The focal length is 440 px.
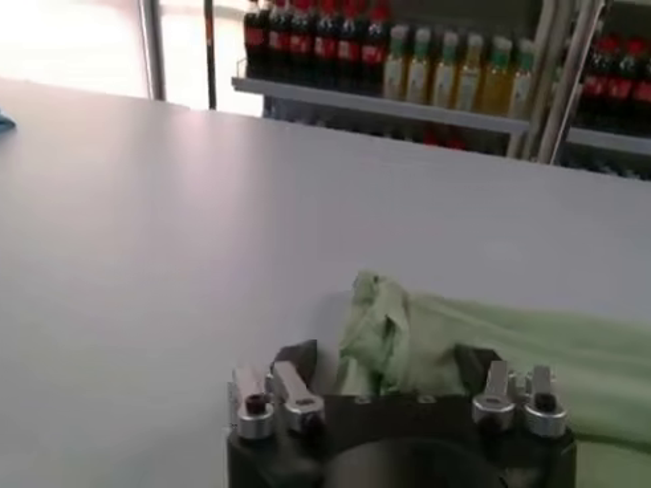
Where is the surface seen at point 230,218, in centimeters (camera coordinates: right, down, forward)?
(-7.9, -2.1, 37.4)

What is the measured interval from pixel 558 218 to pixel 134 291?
38.8 centimetres

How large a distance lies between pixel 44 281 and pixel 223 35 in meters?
1.851

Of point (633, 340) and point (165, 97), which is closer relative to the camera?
point (633, 340)

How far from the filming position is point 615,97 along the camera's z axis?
3.704 feet

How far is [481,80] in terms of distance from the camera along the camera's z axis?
1.209 m

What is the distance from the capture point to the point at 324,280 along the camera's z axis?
0.301 m

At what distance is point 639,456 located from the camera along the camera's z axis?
0.610 feet

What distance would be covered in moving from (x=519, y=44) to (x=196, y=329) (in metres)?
1.259

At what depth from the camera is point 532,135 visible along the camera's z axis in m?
1.178

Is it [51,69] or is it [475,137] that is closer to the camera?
[475,137]

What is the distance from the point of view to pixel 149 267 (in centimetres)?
30.3

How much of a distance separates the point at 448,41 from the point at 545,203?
35.40 inches

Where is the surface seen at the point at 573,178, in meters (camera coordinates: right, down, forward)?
(0.319, -0.084, 0.538)

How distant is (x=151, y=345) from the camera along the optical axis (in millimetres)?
239

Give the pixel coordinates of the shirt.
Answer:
(379, 332)

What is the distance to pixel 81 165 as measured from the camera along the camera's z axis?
449 mm

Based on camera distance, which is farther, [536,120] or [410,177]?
[536,120]
